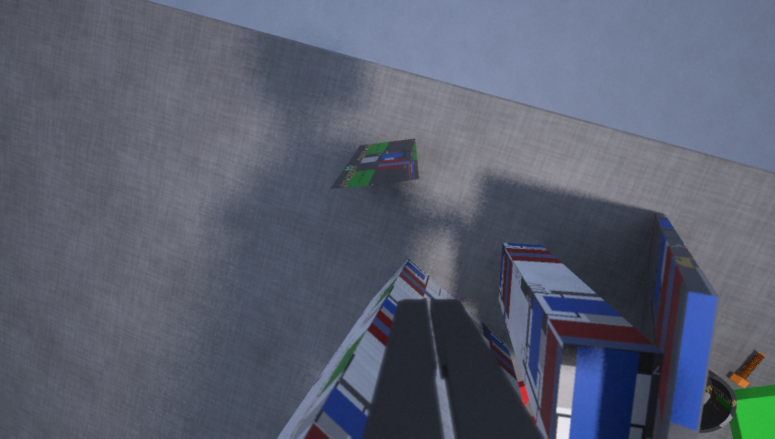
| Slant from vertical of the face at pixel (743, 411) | 90 deg |
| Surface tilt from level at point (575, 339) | 89 deg |
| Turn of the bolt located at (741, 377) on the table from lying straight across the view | 62 deg |
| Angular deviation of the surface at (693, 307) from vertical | 66 deg |
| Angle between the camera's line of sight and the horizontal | 76 deg |
